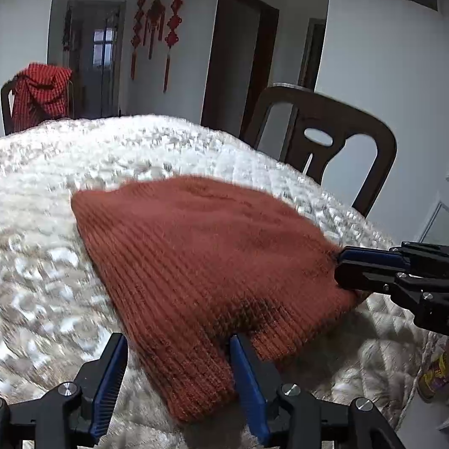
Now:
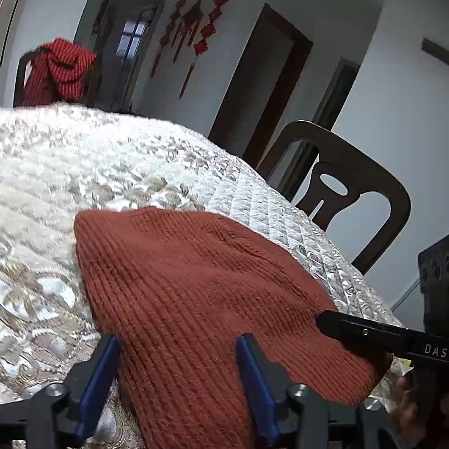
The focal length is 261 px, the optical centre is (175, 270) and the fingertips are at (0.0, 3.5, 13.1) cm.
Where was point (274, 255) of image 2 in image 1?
[255, 201]
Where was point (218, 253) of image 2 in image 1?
[190, 200]
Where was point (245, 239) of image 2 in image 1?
[222, 191]
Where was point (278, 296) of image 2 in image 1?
[256, 230]
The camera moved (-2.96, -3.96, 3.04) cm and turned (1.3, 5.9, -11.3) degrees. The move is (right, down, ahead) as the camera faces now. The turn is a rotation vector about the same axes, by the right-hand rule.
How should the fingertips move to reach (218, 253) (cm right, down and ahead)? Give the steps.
Match in image 1: (190, 200)
Lens distortion: small
With the camera's turn undone = (190, 200) rotated by (-1.3, -5.9, 11.3) degrees = (176, 208)
Parallax in y = 208 - 253 = -45 px
Pixels from centre = 208 - 270 = -62 px
Depth = (focal length * move down - pixels from centre * move ahead) / parallax = (261 * (-3.96) - (-62) * 3.04) / (-45) = (-1033.56 - (-188.48)) / (-45) = -845.08 / (-45) = 18.8 cm
Right of the camera = (x - centre x) * depth / focal length = (218 - 175) * 18.8 / 261 = 3.1 cm
Down from the camera = (y - centre y) * depth / focal length = (253 - 270) * 18.8 / 261 = -1.2 cm
Offset = (right, down, depth) - fingertips = (3.1, -1.2, 18.8) - (0.0, 3.5, 13.1) = (3.1, -4.7, 5.7) cm
Between the fingers? no
